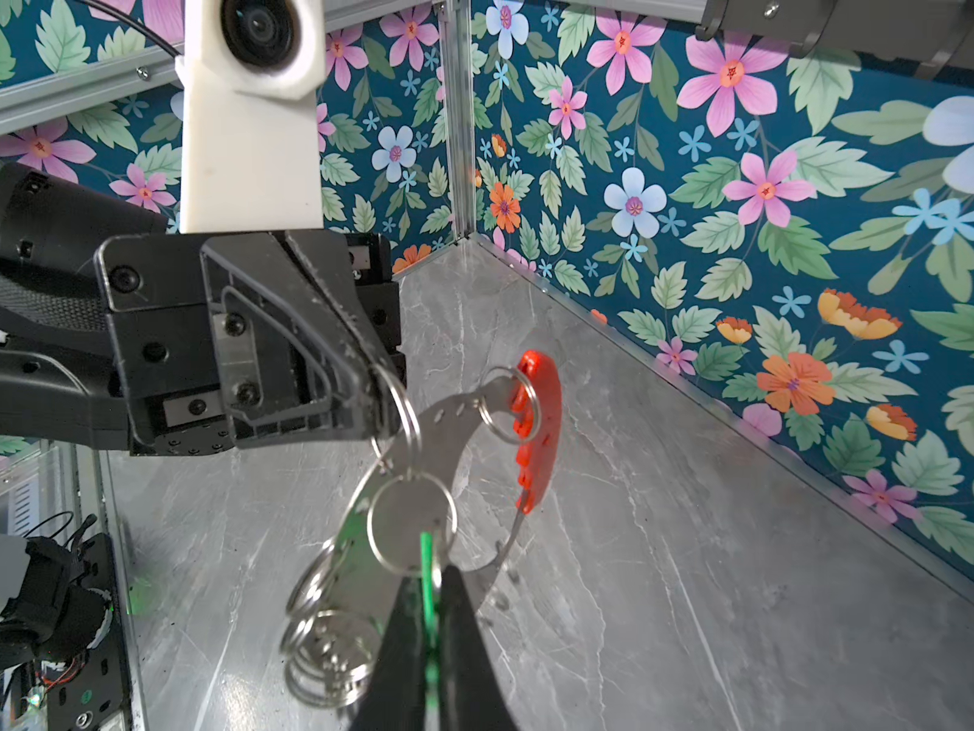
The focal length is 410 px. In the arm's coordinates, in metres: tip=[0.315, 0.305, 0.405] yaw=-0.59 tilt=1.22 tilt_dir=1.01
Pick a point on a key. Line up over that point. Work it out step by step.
Key: at (425, 550)
Going straight down, the gripper lands at: (470, 720)
Error right in the image ≈ 0.001 m
Error up in the image ≈ 0.004 m
Image right, in the arm's axes = (cos(yaw), sin(yaw)) = (cos(-0.59), sin(-0.59)) = (0.831, -0.556)
Image up, in the arm's axes = (-sin(yaw), cos(yaw)) = (0.556, 0.831)
Move = error right × image right + error up × image up = 0.001 × (0.831, -0.556) + 0.004 × (0.556, 0.831) = (0.003, 0.003) m
Target = tip + move = (0.315, 0.305) + (0.003, 0.003) = (0.318, 0.308) m
Distance to move = √(0.003² + 0.003²) = 0.004 m
Lined up already (within 0.02 m)? 0.004 < 0.02, so yes
